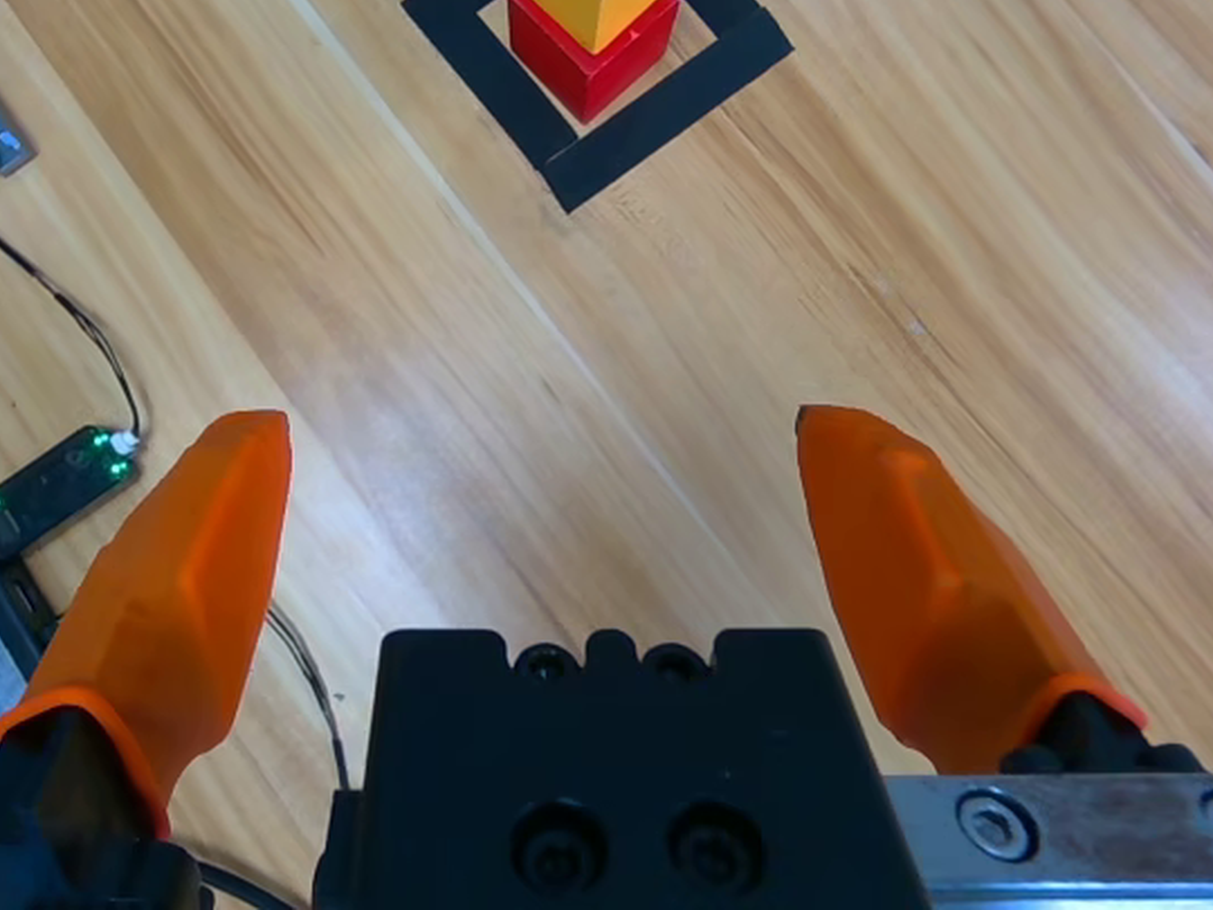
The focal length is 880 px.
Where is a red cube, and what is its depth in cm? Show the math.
Position in the image: (587, 79)
Endpoints: (516, 54), (658, 56)
Span in pixels = √((658 - 516)² + (56 - 54)²) = 142 px
Physical span ≈ 5.0 cm
Distance from the camera = focal length × physical span / span in pixels = 880 × 5.0 / 142 = 31.0 cm
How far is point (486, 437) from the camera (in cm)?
30.9
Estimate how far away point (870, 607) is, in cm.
12.0
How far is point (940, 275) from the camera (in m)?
0.31
